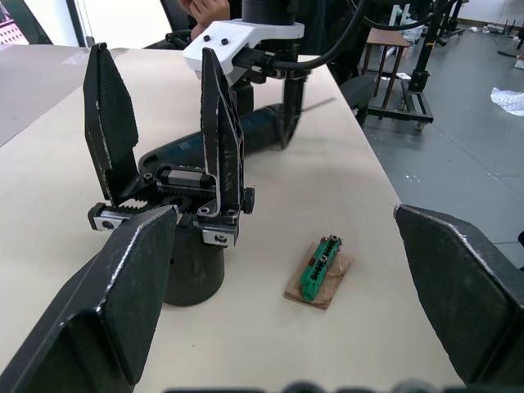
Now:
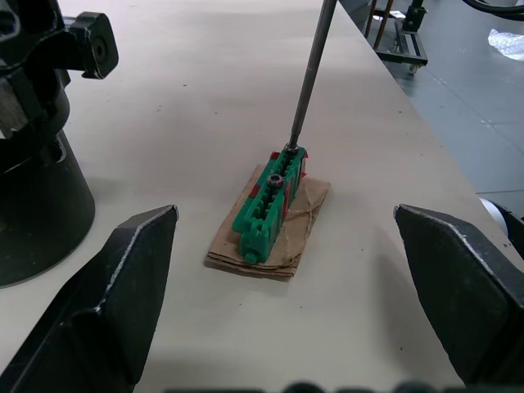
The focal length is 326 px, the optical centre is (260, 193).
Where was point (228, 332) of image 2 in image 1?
[298, 333]
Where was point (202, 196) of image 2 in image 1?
[276, 263]
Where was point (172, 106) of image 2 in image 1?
hidden
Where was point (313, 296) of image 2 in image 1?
[339, 318]
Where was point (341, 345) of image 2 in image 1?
[354, 340]
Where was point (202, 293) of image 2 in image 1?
[284, 315]
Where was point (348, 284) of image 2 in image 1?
[357, 312]
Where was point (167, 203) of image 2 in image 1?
[257, 267]
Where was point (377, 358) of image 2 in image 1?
[371, 347]
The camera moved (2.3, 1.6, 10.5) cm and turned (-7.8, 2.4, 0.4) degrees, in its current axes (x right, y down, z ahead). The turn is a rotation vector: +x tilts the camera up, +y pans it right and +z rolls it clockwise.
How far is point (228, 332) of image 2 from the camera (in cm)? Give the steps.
Match in image 1: (298, 333)
Lens distortion: small
With the camera's turn undone = (298, 333) rotated by (7.8, -2.4, -0.4) degrees = (284, 282)
Parallax in x = 284 − 228 = 56 px
Pixels from centre = 284 − 260 = 24 px
Depth = (focal length × move right − pixels from centre × move ahead) ÷ parallax = (326 × 2.3 − 24 × 10.5) ÷ 56 = (749.8 − 252) ÷ 56 = 497.8 ÷ 56 = 8.9 cm
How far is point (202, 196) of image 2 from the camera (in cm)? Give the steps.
Match in image 1: (276, 263)
Lens distortion: small
With the camera's turn undone = (276, 263) rotated by (7.8, -2.4, -0.4) degrees = (262, 217)
Parallax in x = 262 − 202 = 60 px
Pixels from centre = 262 − 260 = 2 px
Depth = (focal length × move right − pixels from centre × move ahead) ÷ parallax = (326 × 2.3 − 2 × 10.5) ÷ 60 = (749.8 − 21) ÷ 60 = 728.8 ÷ 60 = 12.1 cm
